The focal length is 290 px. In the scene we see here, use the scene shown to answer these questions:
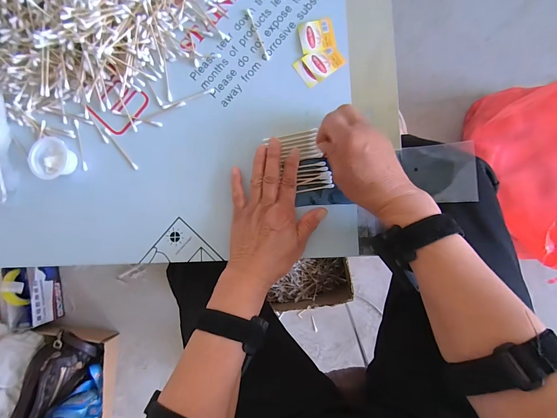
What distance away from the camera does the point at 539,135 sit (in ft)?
1.756

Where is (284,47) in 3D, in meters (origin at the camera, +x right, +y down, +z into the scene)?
(0.008, -0.208, 0.377)

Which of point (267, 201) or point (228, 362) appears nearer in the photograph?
point (228, 362)

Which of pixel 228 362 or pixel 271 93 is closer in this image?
pixel 228 362

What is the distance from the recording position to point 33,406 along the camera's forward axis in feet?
2.328

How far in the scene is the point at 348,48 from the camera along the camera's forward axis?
14.43 inches

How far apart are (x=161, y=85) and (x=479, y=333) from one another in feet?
1.443

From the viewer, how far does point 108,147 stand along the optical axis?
397mm

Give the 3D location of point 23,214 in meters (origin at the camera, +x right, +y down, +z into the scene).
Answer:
(-0.365, 0.008, 0.416)

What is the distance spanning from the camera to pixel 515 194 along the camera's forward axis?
0.585m

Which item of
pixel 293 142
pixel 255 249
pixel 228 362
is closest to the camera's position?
pixel 228 362

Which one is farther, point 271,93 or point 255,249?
point 271,93

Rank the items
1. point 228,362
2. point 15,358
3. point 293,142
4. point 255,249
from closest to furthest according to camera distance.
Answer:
point 228,362, point 255,249, point 293,142, point 15,358

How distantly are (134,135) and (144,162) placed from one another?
0.040 meters

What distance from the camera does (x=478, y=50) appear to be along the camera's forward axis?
0.776 meters

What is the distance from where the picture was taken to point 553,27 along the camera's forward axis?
78.4cm

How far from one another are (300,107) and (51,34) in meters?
0.313

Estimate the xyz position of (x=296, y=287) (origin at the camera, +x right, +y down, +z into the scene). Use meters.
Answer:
(0.044, 0.196, 0.725)

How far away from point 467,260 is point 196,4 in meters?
0.431

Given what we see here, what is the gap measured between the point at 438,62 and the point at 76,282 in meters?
1.218

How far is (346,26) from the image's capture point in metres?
0.367

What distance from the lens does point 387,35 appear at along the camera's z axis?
35.6 cm

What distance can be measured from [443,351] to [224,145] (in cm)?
32.7
